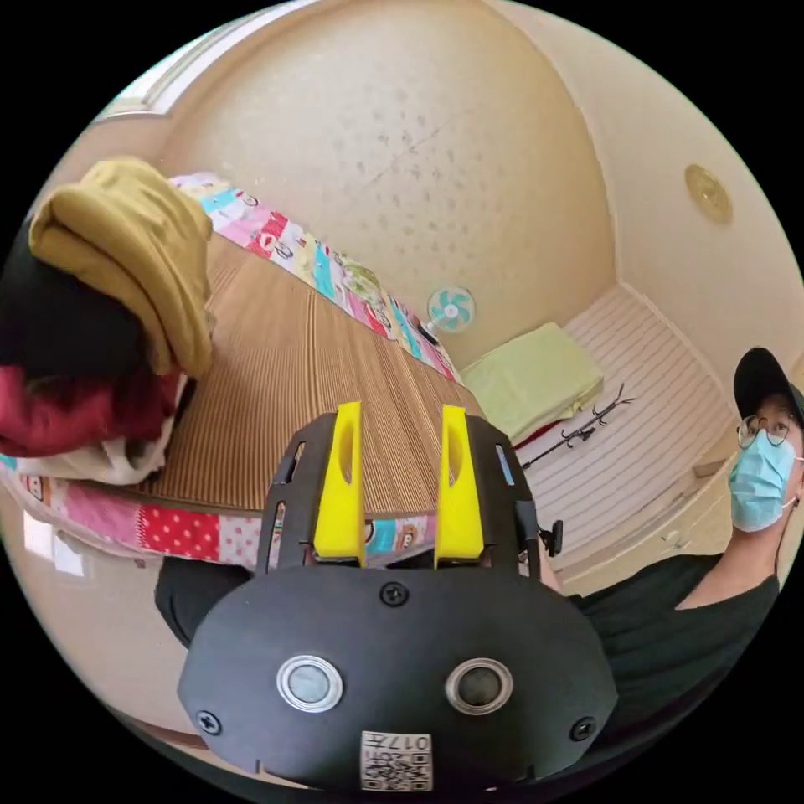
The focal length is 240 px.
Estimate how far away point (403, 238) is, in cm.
138.5
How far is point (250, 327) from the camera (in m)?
0.460
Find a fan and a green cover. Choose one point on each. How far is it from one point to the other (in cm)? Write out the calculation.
Fan: pixel (450, 309), depth ≈ 162.8 cm
Green cover: pixel (532, 376), depth ≈ 222.0 cm
Offset across the image ≈ 104.3 cm
Depth offset = 222.0 - 162.8 = 59.2 cm
Total distance = sqrt(offset across the image^2 + depth offset^2) = sqrt(104.3^2 + 59.2^2) = 119.9 cm
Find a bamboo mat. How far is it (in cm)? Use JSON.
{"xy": [334, 368], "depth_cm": 62.6}
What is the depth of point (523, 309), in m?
2.144
